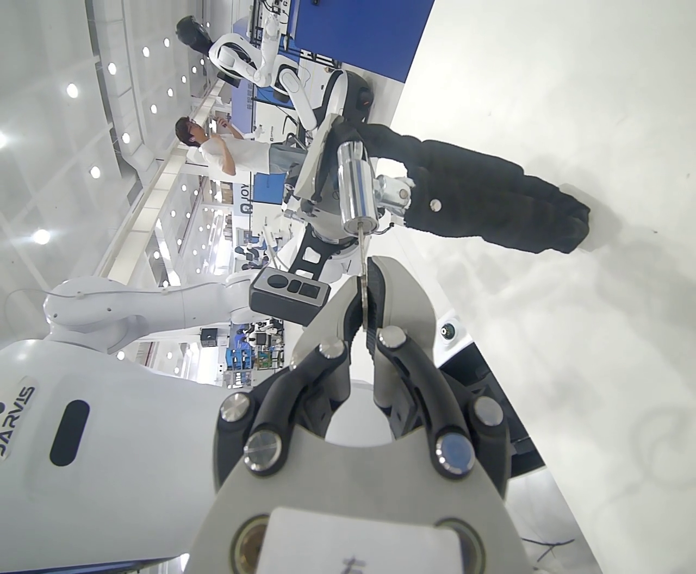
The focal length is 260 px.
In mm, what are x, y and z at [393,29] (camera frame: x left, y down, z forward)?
(-156, -864, 886)

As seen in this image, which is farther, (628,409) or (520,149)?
(520,149)

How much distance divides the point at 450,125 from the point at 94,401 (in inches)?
24.76

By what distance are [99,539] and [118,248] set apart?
549.0 cm

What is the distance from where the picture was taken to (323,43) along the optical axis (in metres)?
0.873

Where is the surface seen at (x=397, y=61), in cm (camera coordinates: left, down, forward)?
(-18.1, -80.4, 96.2)

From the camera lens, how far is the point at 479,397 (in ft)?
0.236

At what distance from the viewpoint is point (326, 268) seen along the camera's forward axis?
30.9 cm

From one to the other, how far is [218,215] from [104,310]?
580.7 centimetres

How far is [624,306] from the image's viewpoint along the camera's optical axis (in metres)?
0.212

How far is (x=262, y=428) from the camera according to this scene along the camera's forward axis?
6.3 cm

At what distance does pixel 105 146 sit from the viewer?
3913 mm

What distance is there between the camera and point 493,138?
349mm

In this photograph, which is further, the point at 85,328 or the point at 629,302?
the point at 85,328

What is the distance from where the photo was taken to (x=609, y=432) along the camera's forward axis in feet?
0.693

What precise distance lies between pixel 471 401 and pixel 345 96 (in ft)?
7.535

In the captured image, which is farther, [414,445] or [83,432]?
[83,432]
